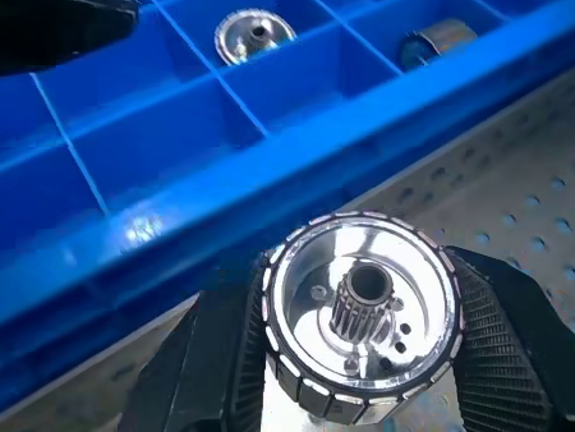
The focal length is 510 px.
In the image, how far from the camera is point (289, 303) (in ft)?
0.290

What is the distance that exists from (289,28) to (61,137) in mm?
116

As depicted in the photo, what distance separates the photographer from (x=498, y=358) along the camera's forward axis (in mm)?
74

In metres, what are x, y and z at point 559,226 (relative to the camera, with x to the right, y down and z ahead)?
(0.115, 0.005, 0.211)

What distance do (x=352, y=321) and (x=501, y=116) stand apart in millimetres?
136

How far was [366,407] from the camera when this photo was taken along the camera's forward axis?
80 millimetres

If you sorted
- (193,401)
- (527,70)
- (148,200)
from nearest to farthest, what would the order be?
(193,401), (148,200), (527,70)

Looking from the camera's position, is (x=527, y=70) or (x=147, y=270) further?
(x=527, y=70)

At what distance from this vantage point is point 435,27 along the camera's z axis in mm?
225

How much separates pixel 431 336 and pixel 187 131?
14.9cm

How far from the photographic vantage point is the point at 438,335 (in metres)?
0.085

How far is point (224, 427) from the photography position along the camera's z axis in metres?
0.061

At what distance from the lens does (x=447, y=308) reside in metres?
0.087

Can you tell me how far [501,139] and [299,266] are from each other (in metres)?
0.147

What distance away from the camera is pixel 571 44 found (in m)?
0.210

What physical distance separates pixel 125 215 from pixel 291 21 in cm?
15.0

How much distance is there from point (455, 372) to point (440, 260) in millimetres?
21

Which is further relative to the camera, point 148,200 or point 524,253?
point 524,253

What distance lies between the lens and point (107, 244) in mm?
135

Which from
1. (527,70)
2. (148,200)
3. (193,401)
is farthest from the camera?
(527,70)

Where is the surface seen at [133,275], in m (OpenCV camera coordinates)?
(-0.044, 0.017, 0.146)

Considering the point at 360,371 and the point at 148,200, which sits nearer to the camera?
the point at 360,371

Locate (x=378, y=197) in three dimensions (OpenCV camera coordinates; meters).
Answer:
(0.030, -0.006, 0.168)
